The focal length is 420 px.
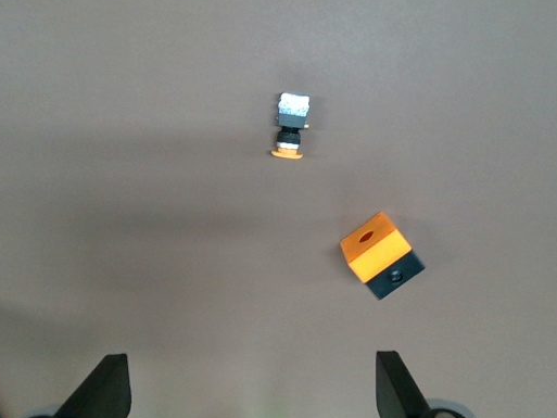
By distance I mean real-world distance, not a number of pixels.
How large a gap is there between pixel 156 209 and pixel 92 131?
0.413 ft

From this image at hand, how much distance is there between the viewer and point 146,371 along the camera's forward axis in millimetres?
637

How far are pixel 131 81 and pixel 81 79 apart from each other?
61 mm

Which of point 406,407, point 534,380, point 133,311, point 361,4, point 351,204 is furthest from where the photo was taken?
point 534,380

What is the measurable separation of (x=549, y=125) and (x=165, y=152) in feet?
1.61

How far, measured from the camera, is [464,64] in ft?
1.67

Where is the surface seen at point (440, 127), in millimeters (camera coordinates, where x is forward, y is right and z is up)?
(530, 205, 103)

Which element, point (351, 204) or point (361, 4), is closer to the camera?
point (361, 4)

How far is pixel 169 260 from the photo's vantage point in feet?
1.91

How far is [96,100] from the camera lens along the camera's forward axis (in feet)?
1.70

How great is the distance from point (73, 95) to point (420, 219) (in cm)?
47.5

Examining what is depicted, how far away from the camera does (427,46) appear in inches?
19.75

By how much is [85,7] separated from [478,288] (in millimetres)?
630

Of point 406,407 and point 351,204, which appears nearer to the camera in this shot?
point 406,407

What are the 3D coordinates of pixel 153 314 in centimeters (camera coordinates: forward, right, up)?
(60.8, -18.1, -15.2)

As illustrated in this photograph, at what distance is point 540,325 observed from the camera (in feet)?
2.02

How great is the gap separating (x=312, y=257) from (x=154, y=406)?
13.75 inches

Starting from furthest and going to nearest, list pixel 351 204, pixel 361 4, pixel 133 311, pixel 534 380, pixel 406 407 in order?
pixel 534 380, pixel 133 311, pixel 351 204, pixel 361 4, pixel 406 407

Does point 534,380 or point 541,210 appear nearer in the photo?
point 541,210

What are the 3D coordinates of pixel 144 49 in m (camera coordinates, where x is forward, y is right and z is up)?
(0.501, -0.160, 0.192)

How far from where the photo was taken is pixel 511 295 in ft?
1.97

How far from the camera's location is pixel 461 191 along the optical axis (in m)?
0.56

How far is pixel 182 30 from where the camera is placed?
495 mm
